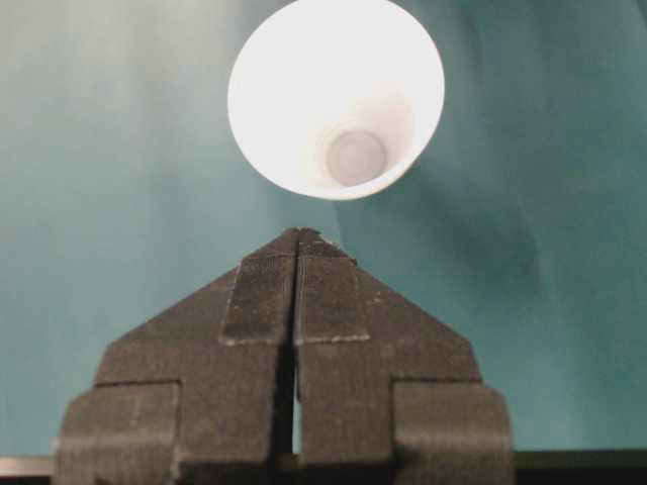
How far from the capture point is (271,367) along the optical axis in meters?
0.092

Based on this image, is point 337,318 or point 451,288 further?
point 451,288

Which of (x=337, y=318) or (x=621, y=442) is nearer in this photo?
(x=337, y=318)

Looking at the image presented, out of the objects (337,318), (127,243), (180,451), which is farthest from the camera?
(127,243)

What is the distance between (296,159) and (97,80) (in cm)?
12.8

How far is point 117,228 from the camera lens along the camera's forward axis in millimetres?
325

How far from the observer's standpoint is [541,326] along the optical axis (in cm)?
28.3

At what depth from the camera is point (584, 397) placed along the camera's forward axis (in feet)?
0.904

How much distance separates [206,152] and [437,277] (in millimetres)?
128

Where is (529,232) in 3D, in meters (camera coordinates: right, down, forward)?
(0.093, -0.009, 0.291)

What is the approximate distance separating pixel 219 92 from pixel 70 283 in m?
0.120

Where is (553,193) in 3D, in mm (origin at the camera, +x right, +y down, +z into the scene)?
(104, -26, 293)

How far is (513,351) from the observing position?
284mm

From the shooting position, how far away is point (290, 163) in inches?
11.00

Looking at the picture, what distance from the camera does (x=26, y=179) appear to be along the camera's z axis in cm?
33.9

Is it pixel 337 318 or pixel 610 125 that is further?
pixel 610 125

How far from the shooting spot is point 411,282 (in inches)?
11.66

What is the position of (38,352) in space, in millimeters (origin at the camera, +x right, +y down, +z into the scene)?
(-137, 49, 320)

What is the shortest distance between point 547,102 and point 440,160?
5.5 cm

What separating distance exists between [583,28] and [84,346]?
0.916ft

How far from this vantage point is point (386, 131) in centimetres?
30.7

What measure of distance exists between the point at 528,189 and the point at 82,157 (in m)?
0.220

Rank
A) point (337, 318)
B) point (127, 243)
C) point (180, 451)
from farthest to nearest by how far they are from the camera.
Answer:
point (127, 243), point (337, 318), point (180, 451)
